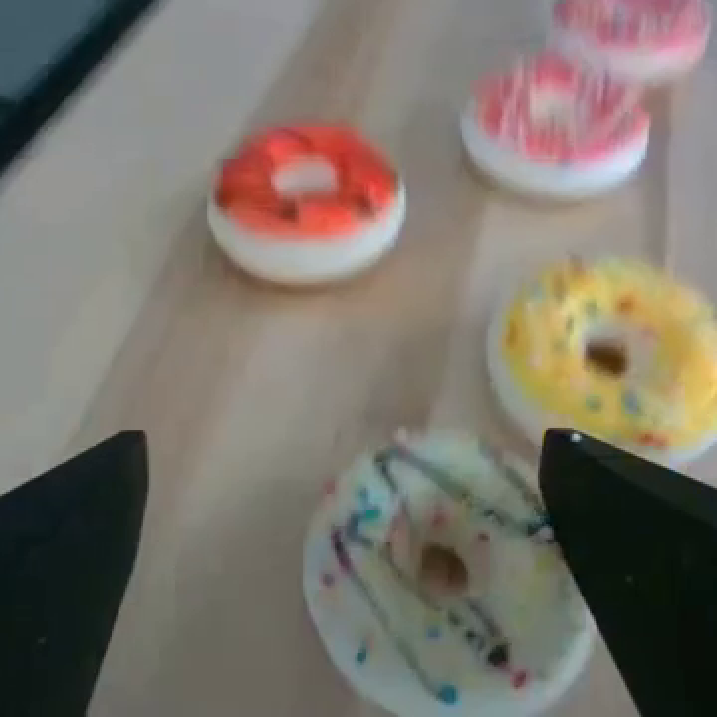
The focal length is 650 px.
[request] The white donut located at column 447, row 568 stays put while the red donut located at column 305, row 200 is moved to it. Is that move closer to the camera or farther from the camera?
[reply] closer
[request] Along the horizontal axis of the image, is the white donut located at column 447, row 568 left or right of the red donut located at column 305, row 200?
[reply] right
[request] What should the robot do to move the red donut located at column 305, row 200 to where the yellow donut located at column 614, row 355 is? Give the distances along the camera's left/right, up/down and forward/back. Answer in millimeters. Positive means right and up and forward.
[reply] +63, -37, -22
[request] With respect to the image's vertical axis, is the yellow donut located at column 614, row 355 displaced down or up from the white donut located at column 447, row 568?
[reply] up
